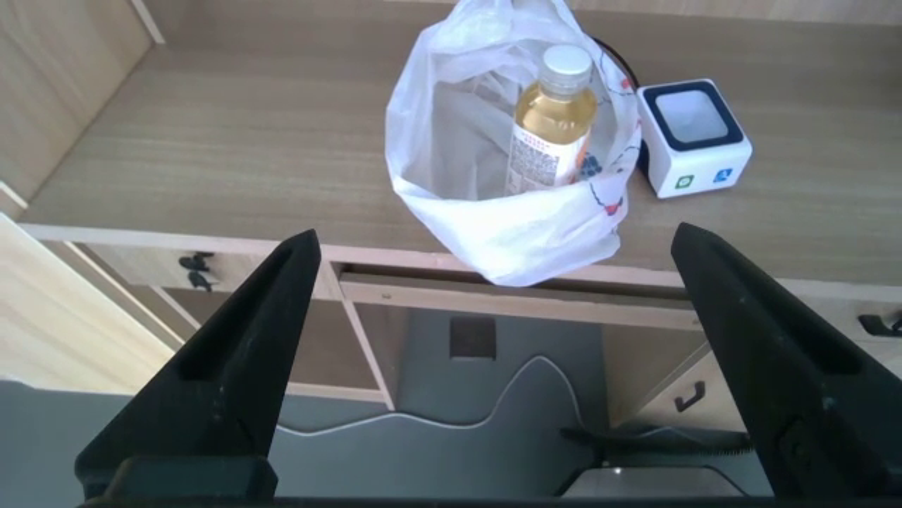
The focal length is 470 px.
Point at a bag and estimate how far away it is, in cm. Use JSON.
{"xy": [530, 234], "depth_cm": 35.9}
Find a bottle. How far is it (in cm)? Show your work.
Position in the image: (555, 105)
Edge pixels: (514, 116), (591, 126)
Span in pixels = √((591 - 514)² + (126 - 116)²) = 78 px
True span ≈ 5.9 cm
Distance = focal length × true span / span in pixels = 470 × 5.9 / 78 = 35.6 cm
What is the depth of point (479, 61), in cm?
53.5
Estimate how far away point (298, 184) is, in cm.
48.6
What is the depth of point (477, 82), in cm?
55.4
